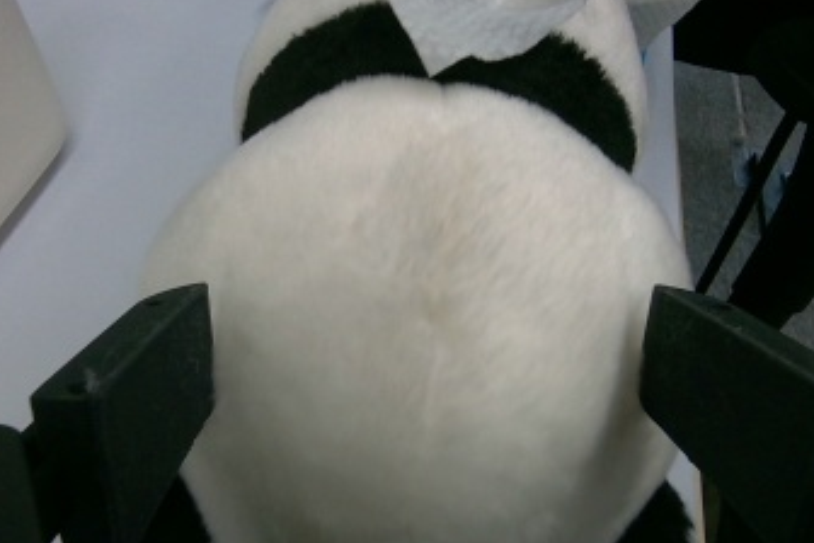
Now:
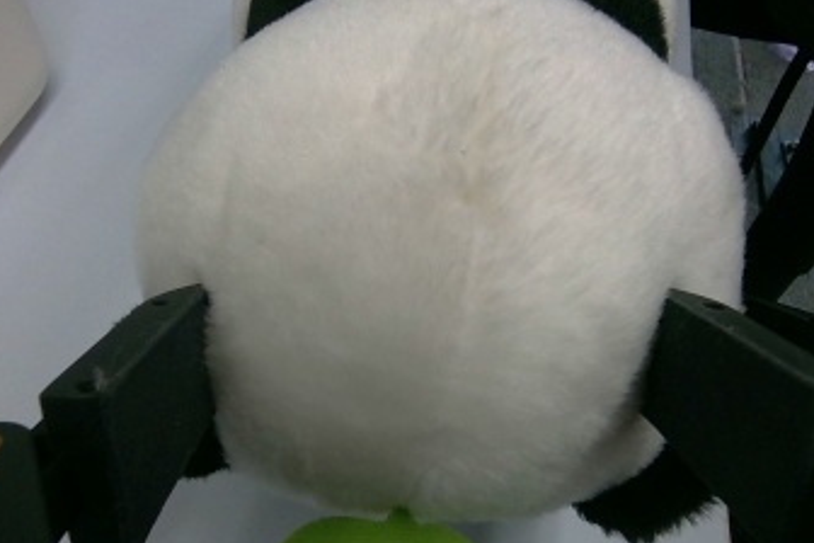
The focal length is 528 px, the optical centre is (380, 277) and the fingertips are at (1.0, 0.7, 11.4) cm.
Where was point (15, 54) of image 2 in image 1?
[37, 117]
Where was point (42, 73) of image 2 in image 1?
[60, 134]
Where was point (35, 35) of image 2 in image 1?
[55, 98]
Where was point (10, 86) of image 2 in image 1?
[32, 146]
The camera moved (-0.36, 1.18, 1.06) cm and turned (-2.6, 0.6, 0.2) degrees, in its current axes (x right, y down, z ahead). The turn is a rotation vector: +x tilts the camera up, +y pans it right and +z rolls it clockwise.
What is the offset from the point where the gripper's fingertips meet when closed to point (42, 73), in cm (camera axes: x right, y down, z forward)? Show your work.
In image 1: (60, 134)
Lens distortion: small
With the camera's turn undone = (60, 134) rotated by (2.6, -0.6, -0.2) degrees = (47, 108)
Disparity in y = 108 − 73 = 35 px
Pixels from centre = 108 − 277 = -169 px
Depth = (focal length × move down − pixels from centre × move ahead) ÷ disparity = (528 × 1.18 − (-169) × 1.06) ÷ 35 = (623.04 − (-179.14)) ÷ 35 = 802.18 ÷ 35 = 22.9 cm
Right of the camera = (x − centre x) × depth ÷ focal length = (42 − 380) × 22.9 ÷ 528 = -14.7 cm
Down from the camera = (y − centre y) × depth ÷ focal length = (73 − 277) × 22.9 ÷ 528 = -8.8 cm
From the fingertips = (right, down, depth) − fingertips = (-14.7, -8.8, 22.9) − (1.0, 0.7, 11.4) = (-15.7, -9.5, 11.5) cm
Would closing now pinch that exact spot? no
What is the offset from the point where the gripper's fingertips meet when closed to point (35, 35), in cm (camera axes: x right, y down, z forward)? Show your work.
In image 1: (55, 98)
Lens distortion: small
With the camera's turn undone = (55, 98) rotated by (2.6, -0.6, -0.2) degrees = (41, 71)
Disparity in y = 71 − 35 = 36 px
Pixels from centre = 71 − 277 = -206 px
Depth = (focal length × move down − pixels from centre × move ahead) ÷ disparity = (528 × 1.18 − (-206) × 1.06) ÷ 36 = (623.04 − (-218.36)) ÷ 36 = 841.4 ÷ 36 = 23.4 cm
Right of the camera ≈ -15.5 cm
Down from the camera ≈ -10.9 cm
From the fingertips = (right, down, depth) − fingertips = (-15.5, -10.9, 23.4) − (1.0, 0.7, 11.4) = (-16.5, -11.6, 12.0) cm
Would closing now pinch that exact spot? no
